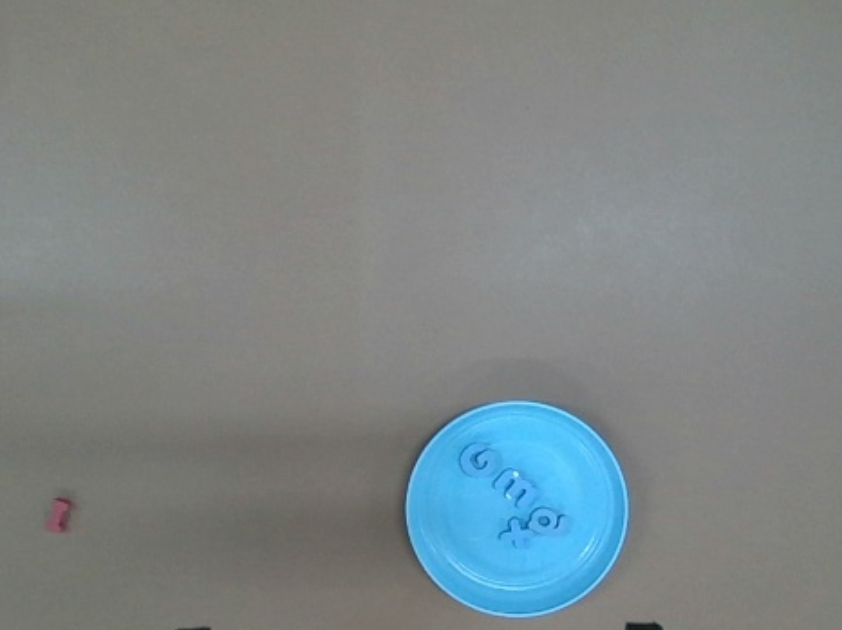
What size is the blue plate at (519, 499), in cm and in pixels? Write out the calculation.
Physical size ≈ 19.7 cm
Opposite edges: (407, 509), (627, 509)
Size in pixels = 627 - 407 = 220 px
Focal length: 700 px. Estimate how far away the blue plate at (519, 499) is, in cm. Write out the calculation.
Distance from the camera = focal length × physical size / size in pixels = 700 × 19.7 / 220 = 62.7 cm
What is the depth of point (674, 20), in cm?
60.0
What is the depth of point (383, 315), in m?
0.63
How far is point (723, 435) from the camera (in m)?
0.63
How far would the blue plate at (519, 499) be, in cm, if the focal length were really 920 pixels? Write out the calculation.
Distance from the camera = focal length × physical size / size in pixels = 920 × 19.7 / 220 = 82.4 cm
